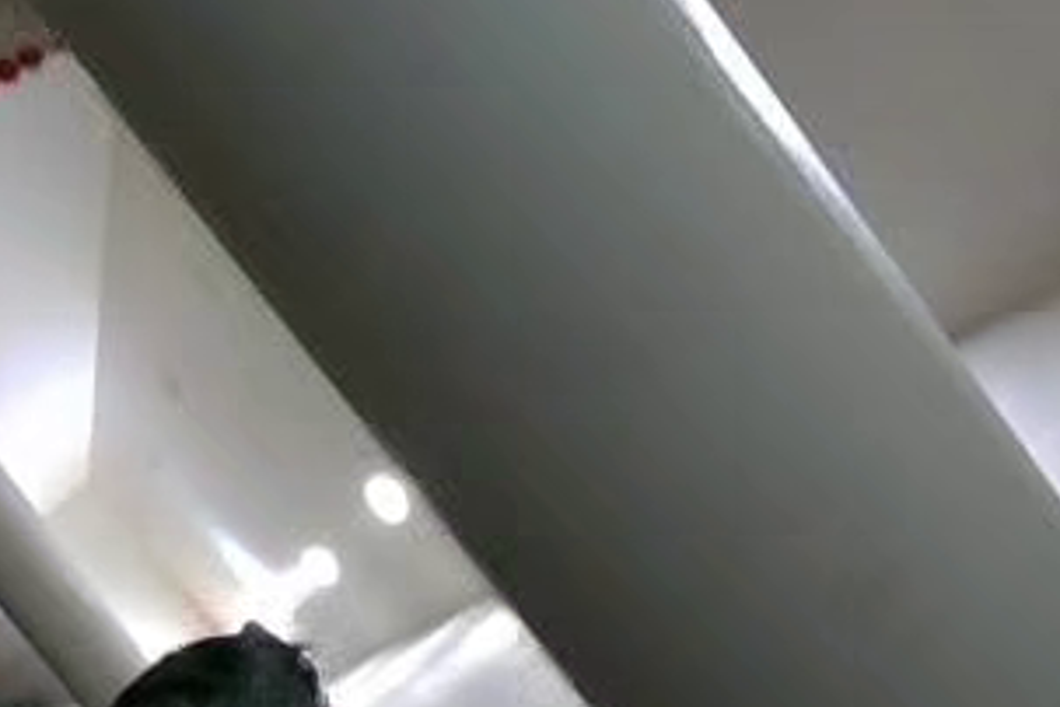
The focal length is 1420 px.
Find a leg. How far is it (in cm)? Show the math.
Pixel: (662, 551)
Edges: (505, 596), (903, 281)
Span in the image = √((903 − 505)² + (596 − 281)²) = 508 px
Real span ≈ 2.7 cm
Depth = focal length × real span / span in the image = 1420 × 2.7 / 508 = 7.5 cm
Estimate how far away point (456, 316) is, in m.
0.07
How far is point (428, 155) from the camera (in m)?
0.07
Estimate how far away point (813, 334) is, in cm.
7.1
